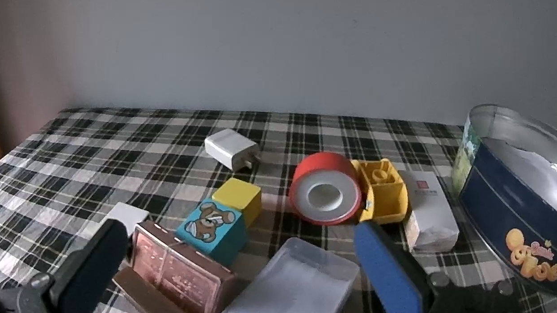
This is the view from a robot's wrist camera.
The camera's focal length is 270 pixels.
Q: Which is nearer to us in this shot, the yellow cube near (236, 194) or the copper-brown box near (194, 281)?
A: the copper-brown box
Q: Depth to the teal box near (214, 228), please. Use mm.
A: 173 millimeters
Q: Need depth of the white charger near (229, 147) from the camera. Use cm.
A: 28.3 centimeters
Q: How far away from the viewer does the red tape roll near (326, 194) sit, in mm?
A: 203 millimeters
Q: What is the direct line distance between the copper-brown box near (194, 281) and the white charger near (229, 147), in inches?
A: 6.3 inches
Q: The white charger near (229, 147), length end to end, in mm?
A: 55 millimeters
